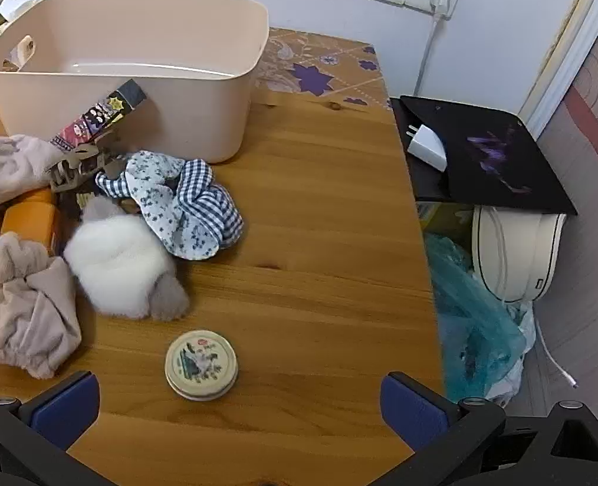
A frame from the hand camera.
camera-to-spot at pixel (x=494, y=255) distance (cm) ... 61.7
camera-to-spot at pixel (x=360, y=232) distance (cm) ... 43.5
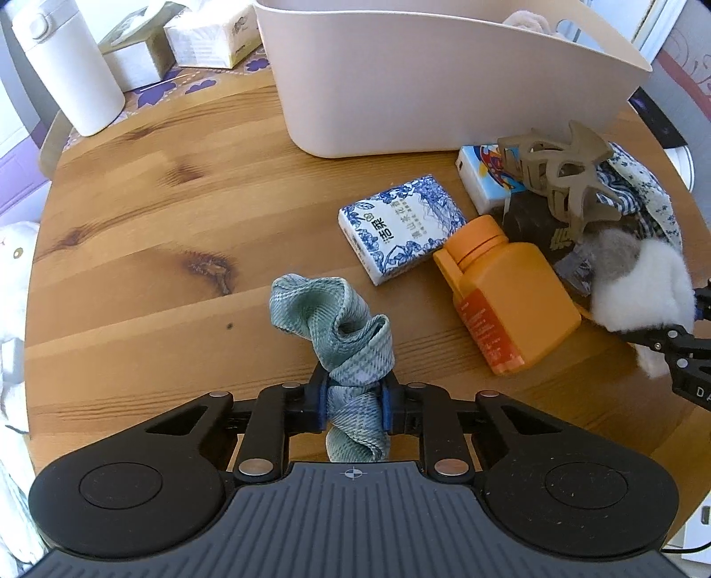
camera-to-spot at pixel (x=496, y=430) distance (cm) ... 7.5
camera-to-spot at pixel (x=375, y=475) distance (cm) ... 6.1
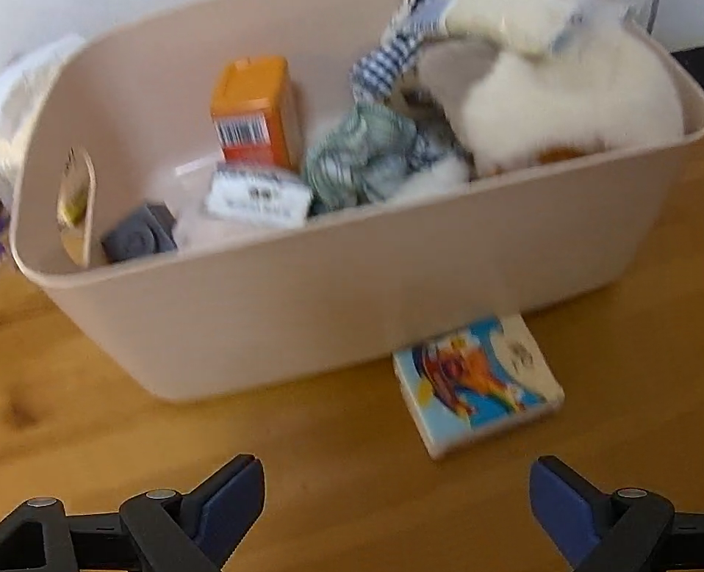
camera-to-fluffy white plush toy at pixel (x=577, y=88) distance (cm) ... 19.6
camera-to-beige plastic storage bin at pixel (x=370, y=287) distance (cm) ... 20.6
